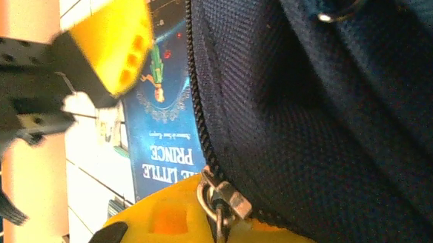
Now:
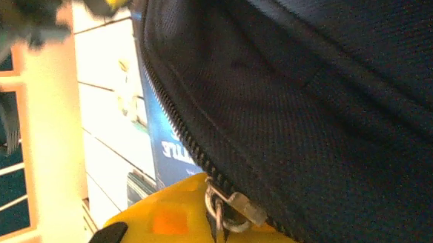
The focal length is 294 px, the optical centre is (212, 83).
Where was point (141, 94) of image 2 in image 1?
[122, 119]
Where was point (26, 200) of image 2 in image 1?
[1, 237]
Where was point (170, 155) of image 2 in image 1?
[149, 177]
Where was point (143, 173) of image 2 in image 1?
[124, 200]
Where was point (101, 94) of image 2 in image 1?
[85, 123]
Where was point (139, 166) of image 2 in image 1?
[120, 192]
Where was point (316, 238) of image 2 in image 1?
on the gripper
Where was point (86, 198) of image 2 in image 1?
[66, 235]
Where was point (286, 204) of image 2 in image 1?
on the gripper
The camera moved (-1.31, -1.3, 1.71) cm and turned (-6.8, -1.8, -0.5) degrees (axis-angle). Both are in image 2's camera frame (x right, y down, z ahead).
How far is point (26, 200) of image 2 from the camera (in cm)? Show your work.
Same point in image 1: (1, 237)
Lens distortion: small
Without the rotation = (1, 237) rotated by (6.8, 1.8, 0.5) degrees = (24, 191)
Parallax in y = 191 - 200 = -9 px, too small to triangulate
Depth ≈ 62.2 cm
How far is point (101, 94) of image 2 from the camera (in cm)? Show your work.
Same point in image 1: (85, 123)
Lens distortion: small
Without the rotation = (85, 123) rotated by (6.8, 1.8, 0.5) degrees = (97, 87)
Parallax in y = 87 - 94 = -7 px, too small to triangulate
Depth ≈ 49.7 cm
